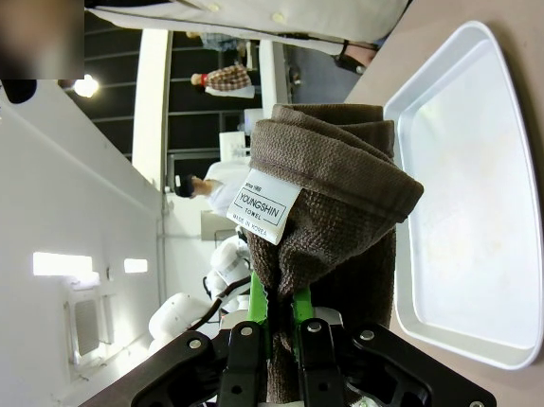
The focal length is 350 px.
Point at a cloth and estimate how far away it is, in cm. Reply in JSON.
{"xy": [334, 150], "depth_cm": 10.3}
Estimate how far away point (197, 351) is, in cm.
8.8
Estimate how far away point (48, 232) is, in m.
2.323
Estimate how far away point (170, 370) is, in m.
0.081
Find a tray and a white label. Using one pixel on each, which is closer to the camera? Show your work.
Tray: pixel (470, 272), depth ~ 35.0 cm
White label: pixel (262, 205), depth ~ 11.3 cm
Comparison: 11.3 < 35.0
Answer: white label
